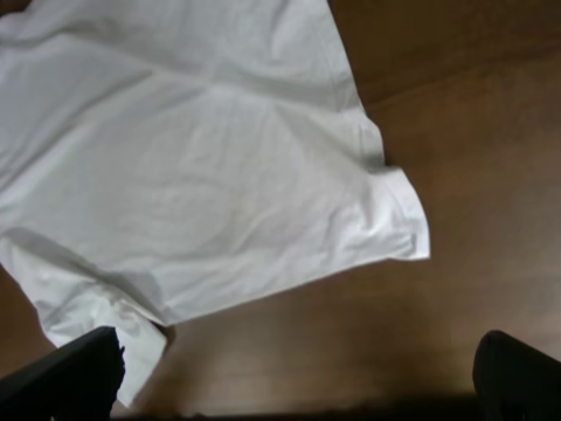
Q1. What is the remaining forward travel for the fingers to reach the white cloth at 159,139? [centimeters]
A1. 36.0 cm

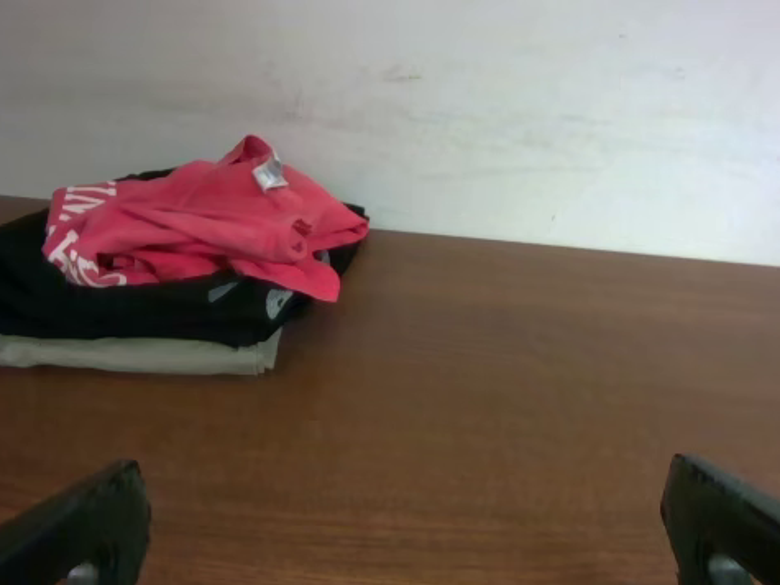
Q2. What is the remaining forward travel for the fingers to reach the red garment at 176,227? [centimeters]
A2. 30.9 cm

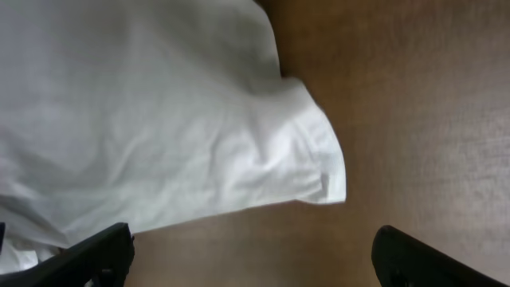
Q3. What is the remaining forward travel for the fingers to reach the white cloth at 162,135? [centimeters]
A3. 12.0 cm

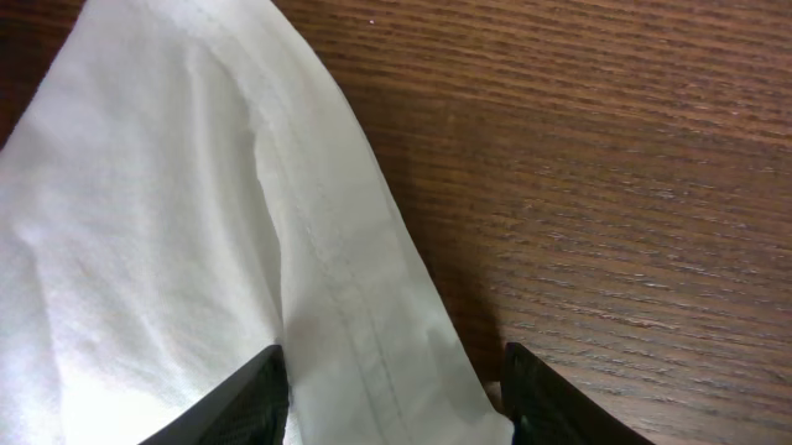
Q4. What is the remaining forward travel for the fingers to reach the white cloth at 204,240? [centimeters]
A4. 1.7 cm

